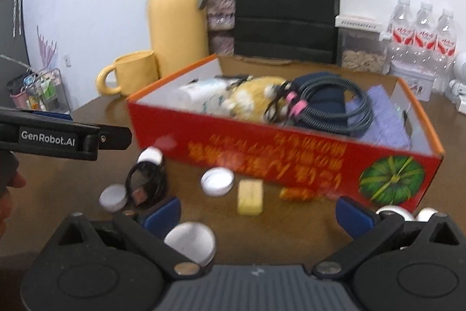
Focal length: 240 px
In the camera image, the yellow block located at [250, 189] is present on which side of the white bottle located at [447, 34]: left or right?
Left.
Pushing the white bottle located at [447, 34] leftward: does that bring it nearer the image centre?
Yes.
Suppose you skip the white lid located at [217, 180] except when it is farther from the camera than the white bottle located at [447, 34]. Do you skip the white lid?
Yes.
